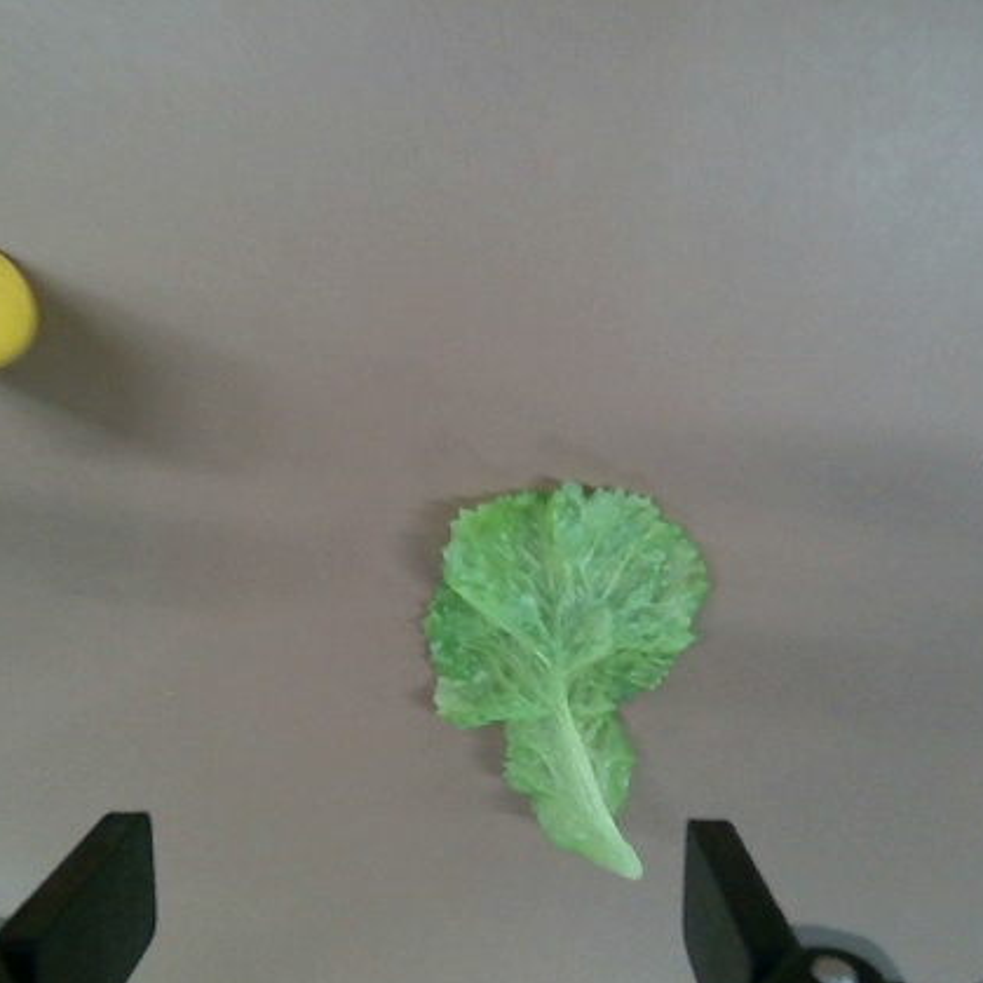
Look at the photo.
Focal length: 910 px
from the fingertips to the lettuce leaf, what's the x, y, z offset in inches? axes are x right, y down, z forward.
=> (1.7, -0.8, 8.1)
